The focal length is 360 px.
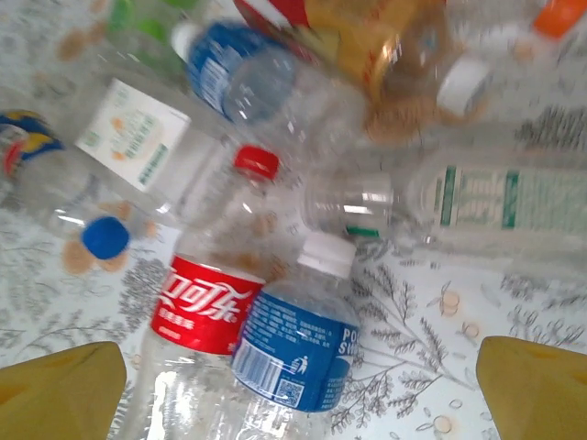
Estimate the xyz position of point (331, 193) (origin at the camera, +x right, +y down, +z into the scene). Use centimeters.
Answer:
(2.0, -1.5, 20.7)

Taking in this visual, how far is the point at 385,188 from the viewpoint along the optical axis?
0.677 ft

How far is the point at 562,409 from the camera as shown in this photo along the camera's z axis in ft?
0.215

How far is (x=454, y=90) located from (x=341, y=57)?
0.068 meters

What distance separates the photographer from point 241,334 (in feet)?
0.643

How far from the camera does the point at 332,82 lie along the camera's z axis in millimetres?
209

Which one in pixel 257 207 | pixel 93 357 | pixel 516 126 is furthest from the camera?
pixel 257 207

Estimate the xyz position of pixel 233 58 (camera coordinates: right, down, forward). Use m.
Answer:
(-0.040, -0.102, 0.225)

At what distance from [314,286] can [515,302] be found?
0.114 metres

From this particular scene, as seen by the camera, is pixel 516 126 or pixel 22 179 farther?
pixel 22 179

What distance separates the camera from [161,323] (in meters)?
0.204

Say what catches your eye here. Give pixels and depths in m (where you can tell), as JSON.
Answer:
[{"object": "Coca-Cola bottle", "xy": [206, 307], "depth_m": 0.200}, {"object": "white-capped bottle", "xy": [295, 353], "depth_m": 0.173}, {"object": "clear bottle", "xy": [477, 197]}]

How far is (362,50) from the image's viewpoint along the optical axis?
0.204 metres

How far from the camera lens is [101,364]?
3.28 inches

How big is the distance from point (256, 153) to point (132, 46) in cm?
14.8

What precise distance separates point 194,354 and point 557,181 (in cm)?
20.3

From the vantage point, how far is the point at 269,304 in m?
0.185
